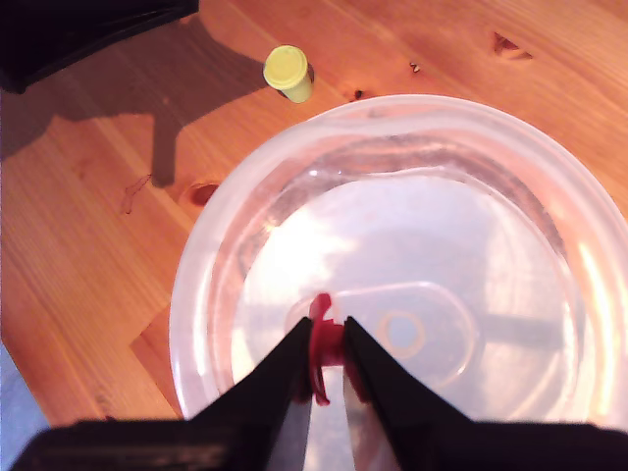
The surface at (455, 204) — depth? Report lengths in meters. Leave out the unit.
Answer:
0.193
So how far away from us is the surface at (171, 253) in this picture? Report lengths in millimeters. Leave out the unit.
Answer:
332
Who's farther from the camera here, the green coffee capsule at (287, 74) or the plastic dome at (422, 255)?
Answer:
green coffee capsule
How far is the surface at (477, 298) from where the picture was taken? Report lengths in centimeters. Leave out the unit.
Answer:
19.3
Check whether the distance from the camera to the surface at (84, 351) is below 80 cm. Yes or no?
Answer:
yes
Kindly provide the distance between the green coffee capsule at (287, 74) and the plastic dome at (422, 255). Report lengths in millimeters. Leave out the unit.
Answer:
167
